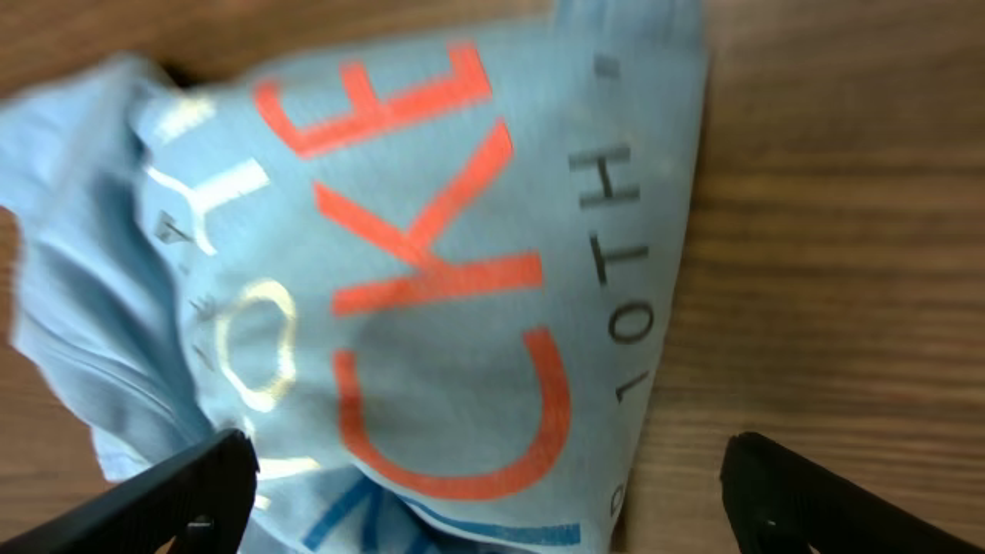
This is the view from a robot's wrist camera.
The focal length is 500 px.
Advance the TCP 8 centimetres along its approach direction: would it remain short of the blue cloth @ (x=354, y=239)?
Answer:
Nope
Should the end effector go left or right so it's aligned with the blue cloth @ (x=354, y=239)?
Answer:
Left
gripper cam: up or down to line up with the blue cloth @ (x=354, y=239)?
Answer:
Up
